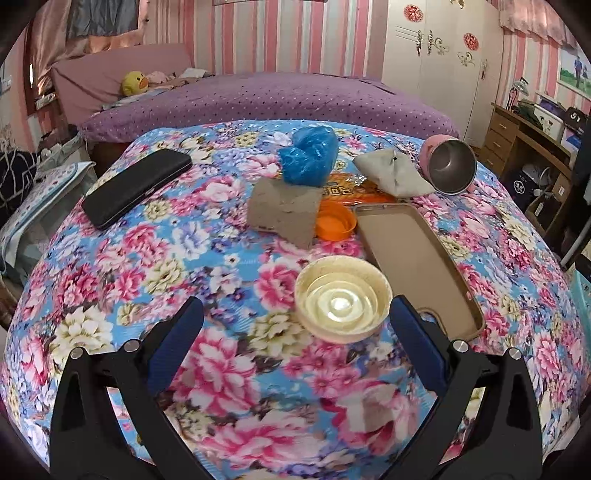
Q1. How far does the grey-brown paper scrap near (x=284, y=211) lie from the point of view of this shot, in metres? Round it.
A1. 0.17

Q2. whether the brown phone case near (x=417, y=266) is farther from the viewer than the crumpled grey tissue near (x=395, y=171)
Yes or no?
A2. no

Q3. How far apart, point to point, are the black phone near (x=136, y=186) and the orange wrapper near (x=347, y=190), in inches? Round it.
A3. 10

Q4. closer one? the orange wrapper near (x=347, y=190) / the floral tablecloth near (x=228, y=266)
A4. floral tablecloth

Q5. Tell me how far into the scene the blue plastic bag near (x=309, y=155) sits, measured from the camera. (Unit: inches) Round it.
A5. 7

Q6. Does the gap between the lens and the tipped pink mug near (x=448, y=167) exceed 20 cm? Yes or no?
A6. yes

